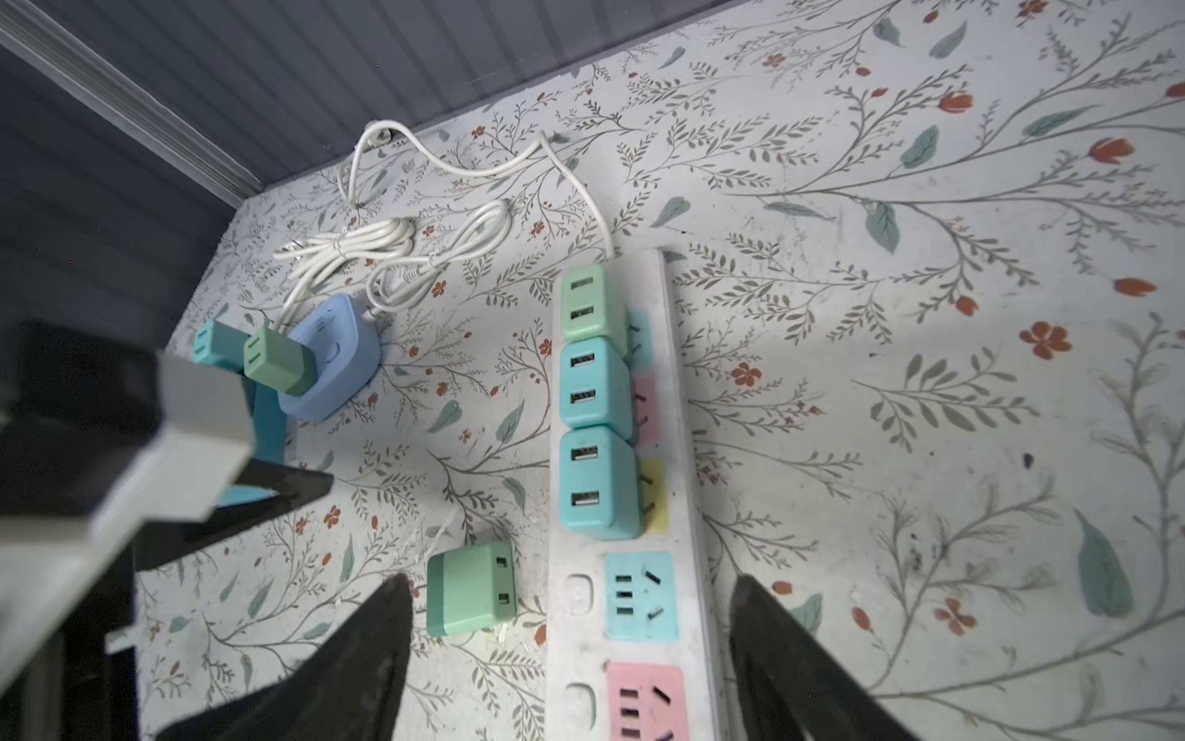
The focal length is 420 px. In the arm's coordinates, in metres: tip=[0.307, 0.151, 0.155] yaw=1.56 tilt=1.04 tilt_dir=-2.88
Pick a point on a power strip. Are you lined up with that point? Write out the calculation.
Power strip: at (581, 632)
Where the gripper would land, going straight down: (672, 602)
Error right in the image: about -0.045 m
Error up in the image: about -0.011 m
Image right, in the arm's axes = (cos(yaw), sin(yaw)) = (cos(1.56), sin(1.56)) = (0.011, 1.000)
Image up, in the arm's axes = (-sin(yaw), cos(yaw)) = (-1.000, 0.011)
Move = error right * image right + error up * image up = -0.045 * (0.011, 1.000) + (-0.011) * (-1.000, 0.011) = (0.011, -0.045) m
New position = tip + move = (0.307, 0.151) + (0.011, -0.045) = (0.318, 0.106) m
Length of the move = sqrt(0.011^2 + (-0.045)^2) = 0.046 m
Lined up (within 0.02 m)? 0.046 >= 0.02, so no
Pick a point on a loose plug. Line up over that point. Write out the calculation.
Loose plug: at (471, 587)
Where the gripper would land, going straight down: (672, 602)
Error right in the image: about -0.111 m
Error up in the image: about 0.008 m
Image right, in the arm's axes = (cos(yaw), sin(yaw)) = (cos(1.56), sin(1.56)) = (0.011, 1.000)
Image up, in the arm's axes = (-sin(yaw), cos(yaw)) = (-1.000, 0.011)
Move = error right * image right + error up * image up = -0.111 * (0.011, 1.000) + 0.008 * (-1.000, 0.011) = (-0.009, -0.111) m
New position = tip + move = (0.307, 0.151) + (-0.009, -0.111) = (0.298, 0.040) m
Length of the move = sqrt((-0.009)^2 + (-0.111)^2) = 0.111 m
Lined up to begin with (within 0.02 m)? 0.111 >= 0.02, so no
